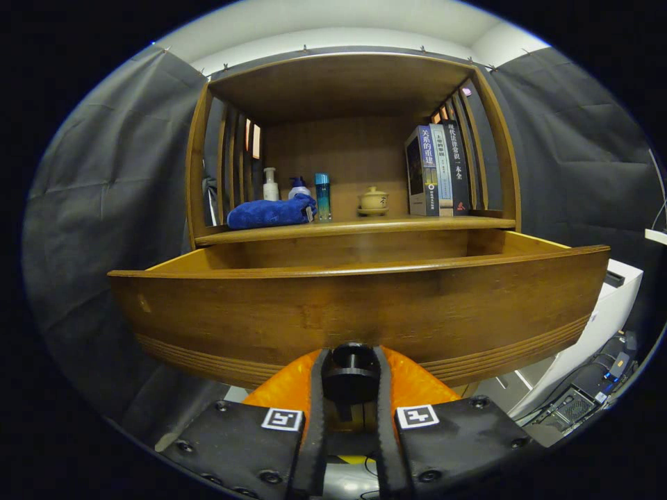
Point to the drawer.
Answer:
(359, 305)

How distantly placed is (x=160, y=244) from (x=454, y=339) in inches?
47.41

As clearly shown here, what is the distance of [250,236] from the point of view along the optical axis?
0.38 meters

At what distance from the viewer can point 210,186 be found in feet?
3.81

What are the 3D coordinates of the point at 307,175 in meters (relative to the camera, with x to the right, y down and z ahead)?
(-0.091, -0.291, 0.734)

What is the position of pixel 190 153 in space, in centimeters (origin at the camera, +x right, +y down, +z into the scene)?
(-29.4, -22.6, 35.6)

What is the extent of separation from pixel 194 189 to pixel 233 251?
0.17 meters

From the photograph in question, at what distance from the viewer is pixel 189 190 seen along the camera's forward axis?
0.36 m

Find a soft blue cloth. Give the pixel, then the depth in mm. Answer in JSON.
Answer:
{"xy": [269, 211], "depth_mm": 481}

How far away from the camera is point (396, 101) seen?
527 millimetres

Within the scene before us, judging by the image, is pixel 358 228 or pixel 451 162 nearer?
pixel 358 228

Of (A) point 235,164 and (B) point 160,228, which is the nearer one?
(A) point 235,164

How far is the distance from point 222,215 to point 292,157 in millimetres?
382

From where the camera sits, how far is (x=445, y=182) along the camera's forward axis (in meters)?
0.49

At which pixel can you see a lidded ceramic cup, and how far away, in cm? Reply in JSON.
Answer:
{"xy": [373, 200], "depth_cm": 63.3}

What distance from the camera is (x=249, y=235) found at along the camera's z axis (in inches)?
14.86

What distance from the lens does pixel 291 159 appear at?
0.73m

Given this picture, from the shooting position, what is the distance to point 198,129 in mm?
357

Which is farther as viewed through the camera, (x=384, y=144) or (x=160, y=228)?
(x=160, y=228)

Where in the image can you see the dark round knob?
(351, 367)

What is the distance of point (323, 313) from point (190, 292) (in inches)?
4.29

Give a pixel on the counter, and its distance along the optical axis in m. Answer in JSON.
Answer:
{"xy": [355, 227], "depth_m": 0.362}
